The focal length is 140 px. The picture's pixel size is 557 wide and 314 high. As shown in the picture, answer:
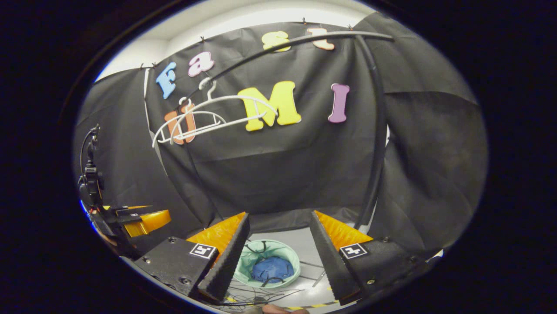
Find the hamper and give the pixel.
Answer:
[290,257]

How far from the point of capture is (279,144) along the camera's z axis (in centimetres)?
87.5

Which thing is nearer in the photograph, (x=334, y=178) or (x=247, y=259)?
(x=247, y=259)

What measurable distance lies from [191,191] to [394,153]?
64.17 inches

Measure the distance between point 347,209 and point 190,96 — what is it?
4.921 feet

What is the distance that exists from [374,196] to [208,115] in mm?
1442

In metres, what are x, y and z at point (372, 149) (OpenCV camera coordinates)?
(0.710, -0.097, 0.896)

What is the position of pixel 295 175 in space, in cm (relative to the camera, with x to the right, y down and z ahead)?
(11.7, 12.5, 101.9)

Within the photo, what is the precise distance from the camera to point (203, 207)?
106.2 centimetres

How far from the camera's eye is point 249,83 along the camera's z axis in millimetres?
714

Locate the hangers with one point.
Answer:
(204, 117)

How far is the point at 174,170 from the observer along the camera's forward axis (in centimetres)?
94.3

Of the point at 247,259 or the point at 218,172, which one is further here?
the point at 218,172

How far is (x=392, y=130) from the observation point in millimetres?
696

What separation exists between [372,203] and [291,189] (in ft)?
2.434

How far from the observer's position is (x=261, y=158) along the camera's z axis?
3.024 feet

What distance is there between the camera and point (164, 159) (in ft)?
2.977

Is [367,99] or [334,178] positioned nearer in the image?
[367,99]

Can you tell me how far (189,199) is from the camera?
1.028m
